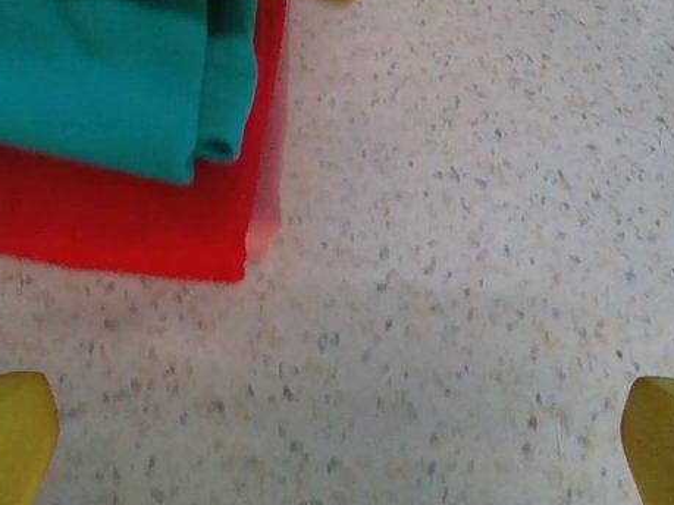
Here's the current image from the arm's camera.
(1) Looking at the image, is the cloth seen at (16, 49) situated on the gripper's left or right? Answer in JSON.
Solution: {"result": "left"}
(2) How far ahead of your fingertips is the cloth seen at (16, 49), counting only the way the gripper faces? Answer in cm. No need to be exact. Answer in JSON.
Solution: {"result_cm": 4}
